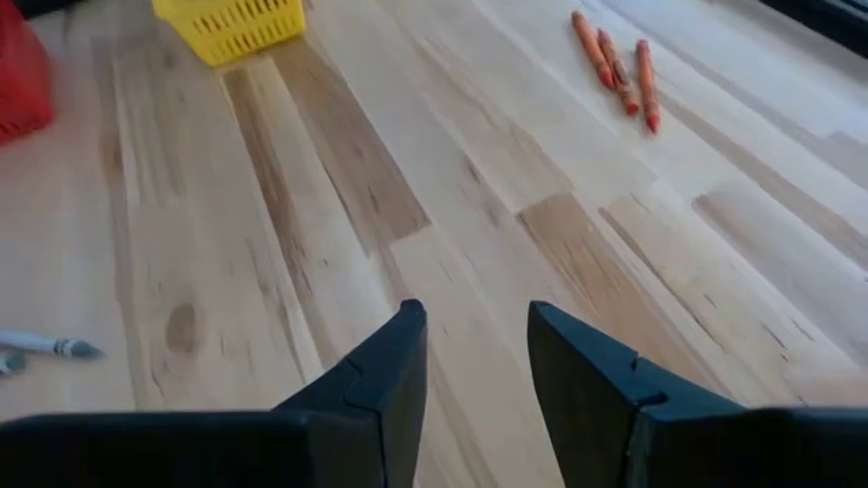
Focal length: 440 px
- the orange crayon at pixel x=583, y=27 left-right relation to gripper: Right.
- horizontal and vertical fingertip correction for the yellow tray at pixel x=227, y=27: Left 7 inches, up 4 inches.
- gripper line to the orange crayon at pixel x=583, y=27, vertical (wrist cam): Up 4 inches.
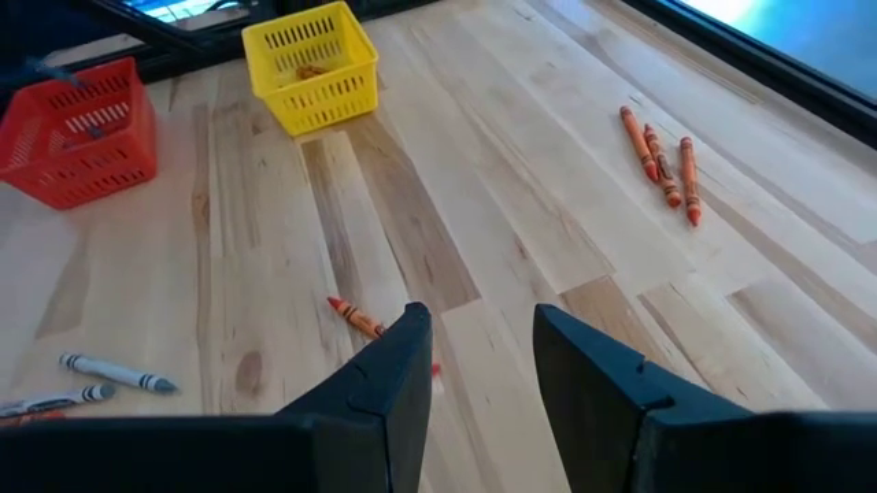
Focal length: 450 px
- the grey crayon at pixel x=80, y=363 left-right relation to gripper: Left.
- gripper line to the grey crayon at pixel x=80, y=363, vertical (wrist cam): Down 5 inches.
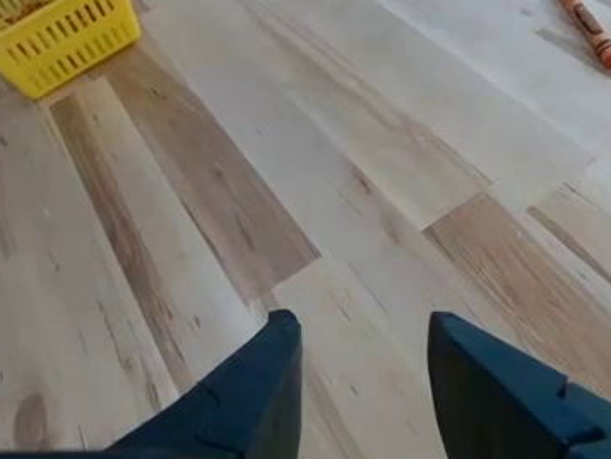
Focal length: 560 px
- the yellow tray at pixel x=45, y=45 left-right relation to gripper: Left.
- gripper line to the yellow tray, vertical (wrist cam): Up 2 inches.
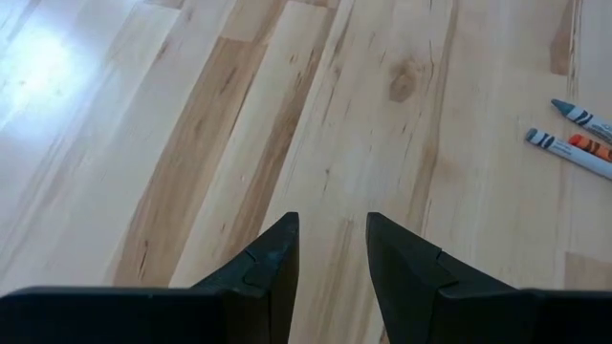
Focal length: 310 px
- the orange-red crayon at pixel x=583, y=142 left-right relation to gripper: Right.
